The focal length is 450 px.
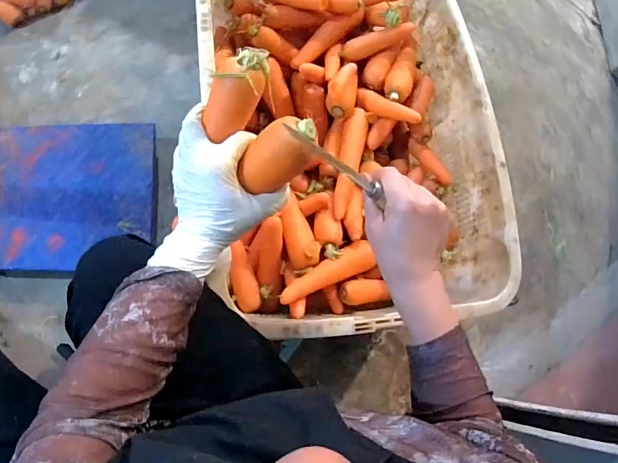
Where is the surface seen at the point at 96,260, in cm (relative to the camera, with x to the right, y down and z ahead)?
(-22.5, 3.2, 44.2)

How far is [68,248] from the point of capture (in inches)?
28.84

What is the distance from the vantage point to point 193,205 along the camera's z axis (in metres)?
0.426

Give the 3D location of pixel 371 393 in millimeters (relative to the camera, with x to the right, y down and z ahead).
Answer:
(142, 331, 889)

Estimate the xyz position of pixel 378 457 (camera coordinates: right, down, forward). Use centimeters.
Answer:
(5.2, 14.2, 26.0)

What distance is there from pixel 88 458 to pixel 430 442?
0.814 feet

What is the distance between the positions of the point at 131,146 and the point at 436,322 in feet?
2.130

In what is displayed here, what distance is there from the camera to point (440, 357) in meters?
0.430

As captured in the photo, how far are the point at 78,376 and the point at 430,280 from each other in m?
0.341

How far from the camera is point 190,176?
421 mm

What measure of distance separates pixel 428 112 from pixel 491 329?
20.11 inches

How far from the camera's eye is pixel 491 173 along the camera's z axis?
67.9 cm

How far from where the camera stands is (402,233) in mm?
424

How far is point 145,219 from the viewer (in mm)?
794

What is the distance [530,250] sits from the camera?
1.071 meters

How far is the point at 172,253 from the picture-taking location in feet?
1.357
